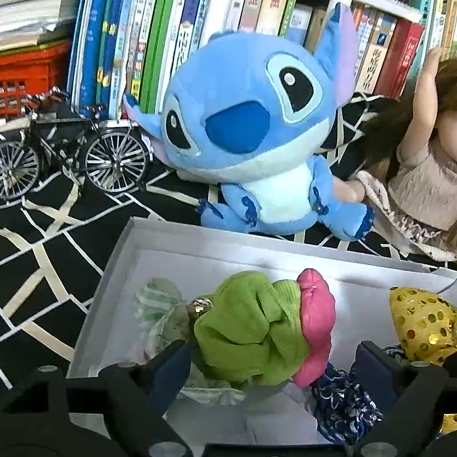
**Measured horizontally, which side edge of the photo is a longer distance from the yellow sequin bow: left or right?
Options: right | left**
left

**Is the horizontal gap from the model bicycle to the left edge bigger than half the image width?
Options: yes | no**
no

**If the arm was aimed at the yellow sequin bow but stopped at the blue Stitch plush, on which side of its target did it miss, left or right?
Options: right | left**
left

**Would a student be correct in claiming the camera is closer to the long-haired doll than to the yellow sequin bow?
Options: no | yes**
no

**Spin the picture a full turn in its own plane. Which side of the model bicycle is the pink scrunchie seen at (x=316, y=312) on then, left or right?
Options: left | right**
right

